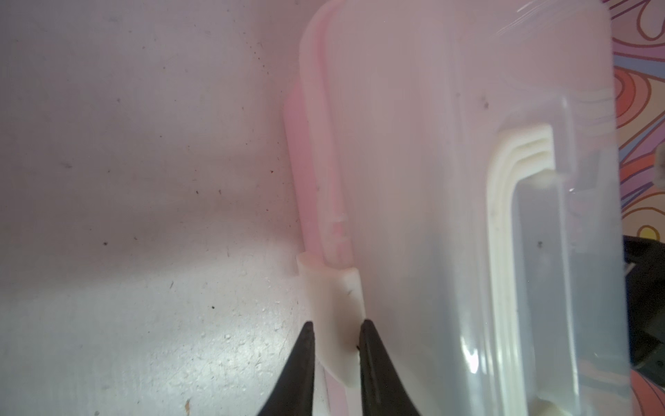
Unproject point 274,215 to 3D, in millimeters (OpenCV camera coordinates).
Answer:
(-43, 7, 167)

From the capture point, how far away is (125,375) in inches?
5.09

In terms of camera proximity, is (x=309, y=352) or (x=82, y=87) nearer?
(x=309, y=352)

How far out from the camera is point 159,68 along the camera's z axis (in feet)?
0.453

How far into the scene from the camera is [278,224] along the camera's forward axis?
0.168 m

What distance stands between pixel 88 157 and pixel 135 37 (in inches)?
2.69

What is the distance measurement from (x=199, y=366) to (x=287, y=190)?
119mm

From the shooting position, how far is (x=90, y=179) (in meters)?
0.124

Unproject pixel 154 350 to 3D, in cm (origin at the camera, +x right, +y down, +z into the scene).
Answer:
(-10.5, 7.9, 13.5)

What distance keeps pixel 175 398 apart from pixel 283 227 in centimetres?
11.4

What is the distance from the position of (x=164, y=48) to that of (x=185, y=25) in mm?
20

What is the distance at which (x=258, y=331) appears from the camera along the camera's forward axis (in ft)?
0.530

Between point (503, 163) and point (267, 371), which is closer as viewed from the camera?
point (503, 163)

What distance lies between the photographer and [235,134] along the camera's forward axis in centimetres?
15.6

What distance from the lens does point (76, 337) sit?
4.75 inches

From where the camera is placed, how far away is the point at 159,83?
138mm

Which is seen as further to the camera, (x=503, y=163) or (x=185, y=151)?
(x=185, y=151)
